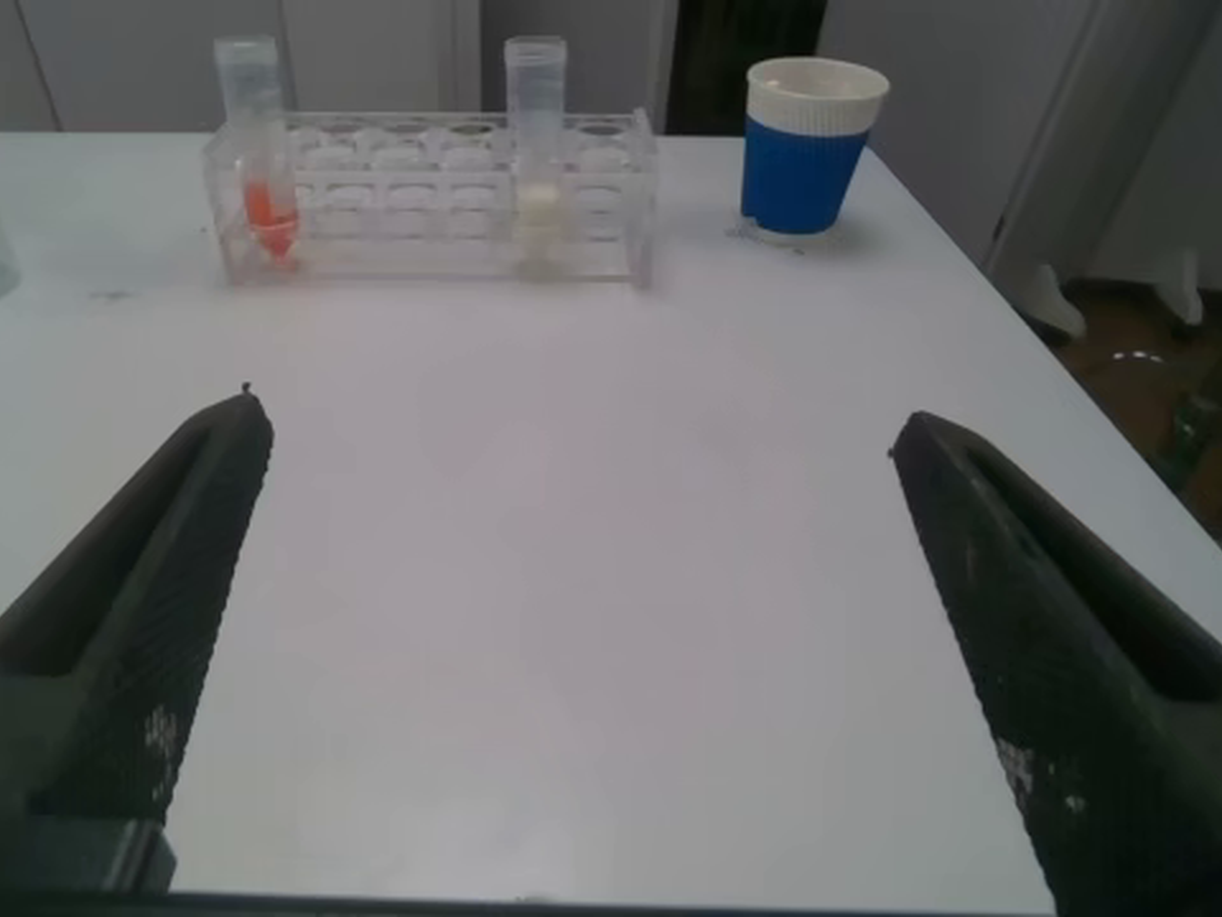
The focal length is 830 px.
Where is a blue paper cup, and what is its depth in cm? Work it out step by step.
Position in the image: (815, 98)
Endpoints: (810, 232), (818, 59)
Span in pixels = √((818 − 810)² + (232 − 59)²) = 173 px
Actual span ≈ 9.7 cm
Distance from the camera = focal length × actual span ÷ span in pixels = 830 × 9.7 ÷ 173 = 46.5 cm
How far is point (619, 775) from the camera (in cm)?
24.3
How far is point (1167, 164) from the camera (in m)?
1.633
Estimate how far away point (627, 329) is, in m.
0.428
